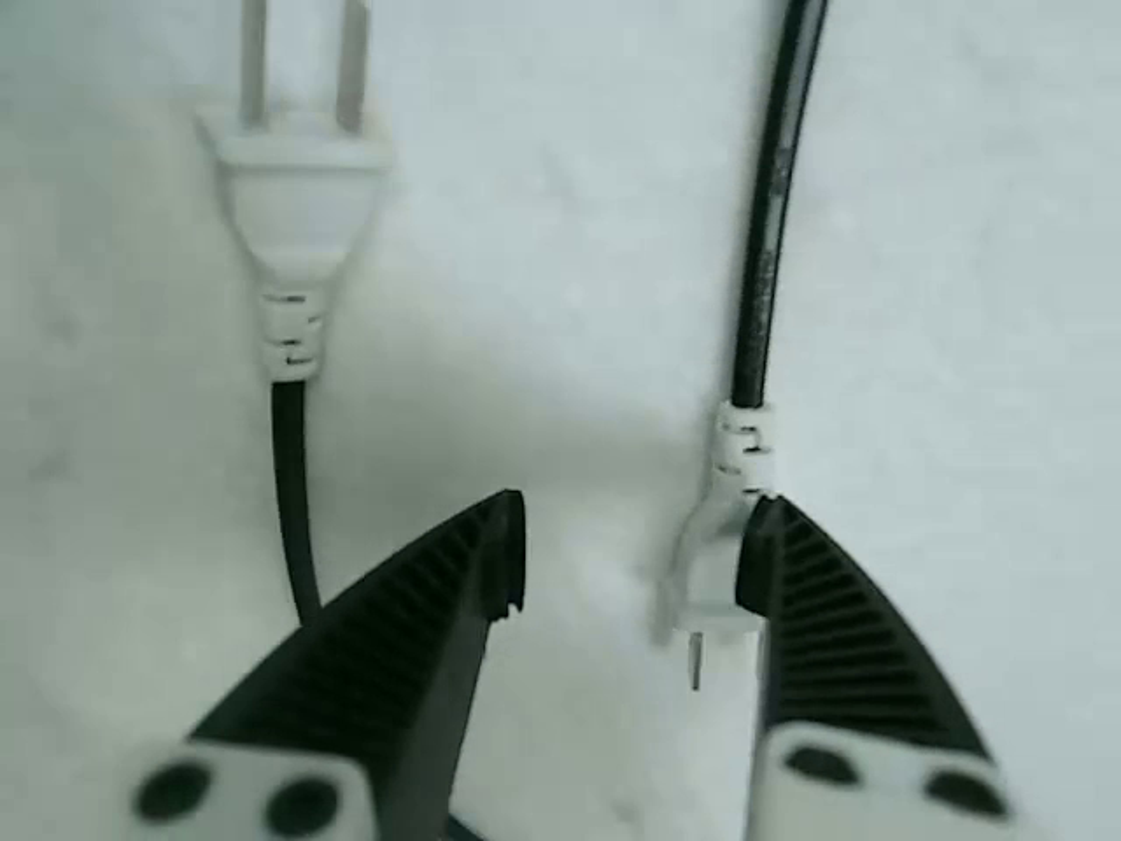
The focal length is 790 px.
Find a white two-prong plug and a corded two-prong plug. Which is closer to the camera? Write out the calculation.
White two-prong plug: at (302, 174), depth ≈ 10.8 cm
Corded two-prong plug: at (697, 587), depth ≈ 14.1 cm
Comparison: 10.8 < 14.1
Closer: white two-prong plug
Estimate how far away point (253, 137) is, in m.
0.104
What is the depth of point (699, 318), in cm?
12.7
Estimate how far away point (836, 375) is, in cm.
13.0
